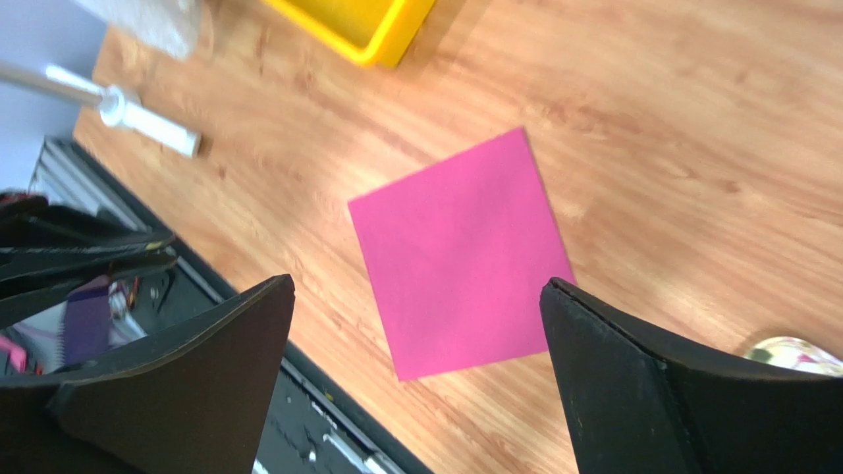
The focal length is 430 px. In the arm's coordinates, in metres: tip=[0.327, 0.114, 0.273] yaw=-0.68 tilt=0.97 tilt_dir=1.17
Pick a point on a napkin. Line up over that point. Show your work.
Napkin: at (460, 252)
Going straight down, the gripper lands at: (528, 262)
Offset right in the picture ≈ -0.066 m
Offset up in the picture ≈ 0.010 m
Picture right, in the arm's axes = (cos(yaw), sin(yaw)) = (cos(-0.68), sin(-0.68)) = (0.778, -0.629)
Picture up, in the arm's axes = (-sin(yaw), cos(yaw)) = (0.629, 0.778)
Move = offset right · picture right + offset up · picture up = -0.066 · (0.778, -0.629) + 0.010 · (0.629, 0.778) = (-0.045, 0.049) m
Goal = tip + move = (0.327, 0.114) + (-0.045, 0.049) = (0.282, 0.163) m
Length of the move = √((-0.045)² + 0.049²) = 0.067 m
Lined up already (within 0.02 m)? 0.067 ≥ 0.02, so no
